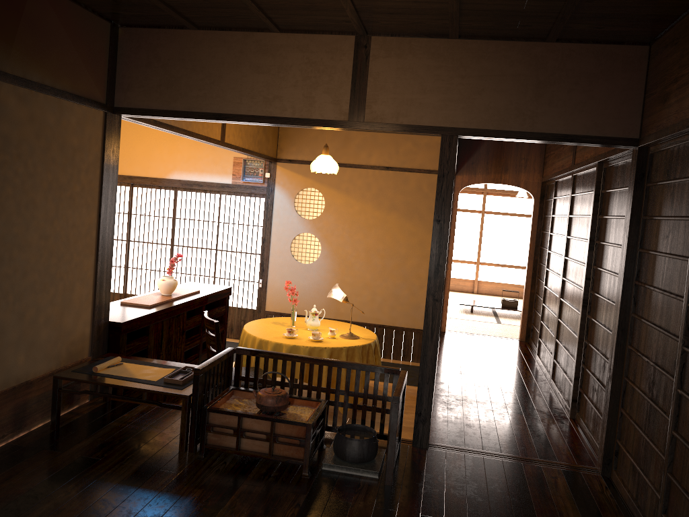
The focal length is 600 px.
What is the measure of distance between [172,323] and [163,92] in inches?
80.9

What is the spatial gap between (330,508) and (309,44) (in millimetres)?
2757

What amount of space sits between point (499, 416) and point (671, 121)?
253 centimetres

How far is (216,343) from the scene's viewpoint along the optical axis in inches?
185

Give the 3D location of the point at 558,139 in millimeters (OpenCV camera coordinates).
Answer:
(1296, -614, 3608)

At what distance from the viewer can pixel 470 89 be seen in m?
3.70

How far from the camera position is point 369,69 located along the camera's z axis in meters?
3.80

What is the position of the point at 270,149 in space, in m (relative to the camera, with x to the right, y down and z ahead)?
(-0.95, -1.18, 7.68)

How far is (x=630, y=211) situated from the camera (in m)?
3.55

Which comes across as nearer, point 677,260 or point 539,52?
point 677,260

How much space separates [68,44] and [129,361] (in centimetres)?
205

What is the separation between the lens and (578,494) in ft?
11.0

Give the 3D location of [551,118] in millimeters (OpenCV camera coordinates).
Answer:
(1255, -746, 3618)

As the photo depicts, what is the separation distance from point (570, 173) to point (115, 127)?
3980 mm

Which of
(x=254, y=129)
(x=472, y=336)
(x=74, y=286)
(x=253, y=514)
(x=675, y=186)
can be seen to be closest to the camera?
(x=253, y=514)

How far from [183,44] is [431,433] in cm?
314

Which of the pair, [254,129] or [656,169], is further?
[254,129]

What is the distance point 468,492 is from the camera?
327 cm

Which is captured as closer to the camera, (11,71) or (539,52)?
(11,71)

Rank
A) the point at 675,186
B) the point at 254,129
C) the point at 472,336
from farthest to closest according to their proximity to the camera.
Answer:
the point at 472,336, the point at 254,129, the point at 675,186

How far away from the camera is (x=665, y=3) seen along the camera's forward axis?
287 cm

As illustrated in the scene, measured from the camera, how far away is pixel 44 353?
3669 millimetres

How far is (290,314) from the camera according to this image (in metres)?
8.00
